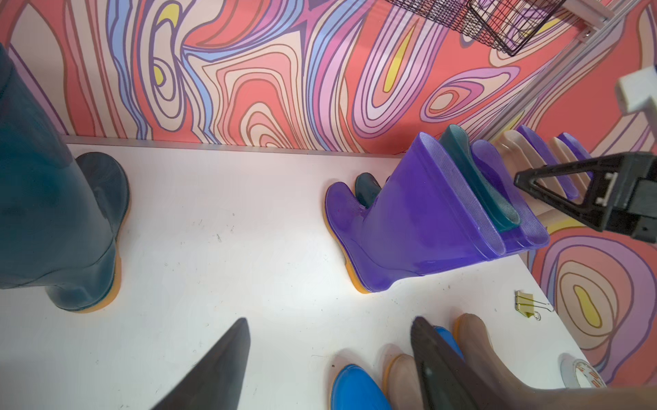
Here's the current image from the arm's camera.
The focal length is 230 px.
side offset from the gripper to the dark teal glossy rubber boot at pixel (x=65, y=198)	Left by 0.248 m
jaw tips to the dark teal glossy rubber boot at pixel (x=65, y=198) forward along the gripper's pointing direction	0.131 m
